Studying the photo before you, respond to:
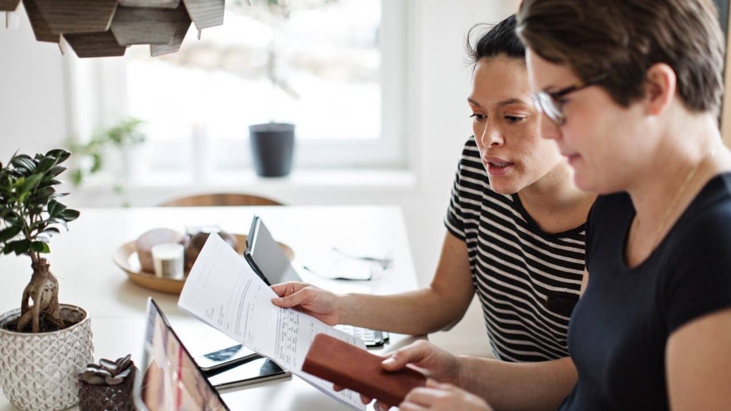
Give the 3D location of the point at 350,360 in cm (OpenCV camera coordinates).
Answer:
(-2, 21, 100)

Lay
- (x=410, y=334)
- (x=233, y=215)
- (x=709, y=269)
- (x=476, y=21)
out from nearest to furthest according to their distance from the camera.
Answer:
(x=709, y=269) < (x=410, y=334) < (x=233, y=215) < (x=476, y=21)

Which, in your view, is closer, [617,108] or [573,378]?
[617,108]

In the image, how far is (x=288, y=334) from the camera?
1178mm

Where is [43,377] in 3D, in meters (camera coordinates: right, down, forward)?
(-0.46, 0.25, 1.08)

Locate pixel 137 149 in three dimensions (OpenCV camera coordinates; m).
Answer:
(-0.88, -0.22, 2.93)

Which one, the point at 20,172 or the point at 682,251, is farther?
the point at 20,172

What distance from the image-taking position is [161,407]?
94 cm

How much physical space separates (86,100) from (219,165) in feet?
1.86

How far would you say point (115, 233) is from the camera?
6.84 feet

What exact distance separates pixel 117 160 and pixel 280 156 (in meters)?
0.65

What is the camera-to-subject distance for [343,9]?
3012 millimetres

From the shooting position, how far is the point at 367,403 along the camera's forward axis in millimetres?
1078

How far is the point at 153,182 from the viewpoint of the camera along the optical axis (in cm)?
293

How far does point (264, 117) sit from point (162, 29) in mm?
2073

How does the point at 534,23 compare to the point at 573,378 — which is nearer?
the point at 534,23

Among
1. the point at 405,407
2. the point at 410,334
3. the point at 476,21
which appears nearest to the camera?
the point at 405,407

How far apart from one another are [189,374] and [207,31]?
7.32 ft

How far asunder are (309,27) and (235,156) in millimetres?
606

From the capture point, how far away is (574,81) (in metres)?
0.80

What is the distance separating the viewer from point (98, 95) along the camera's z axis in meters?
2.95

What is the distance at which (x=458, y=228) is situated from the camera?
160 cm

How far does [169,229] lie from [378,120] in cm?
146
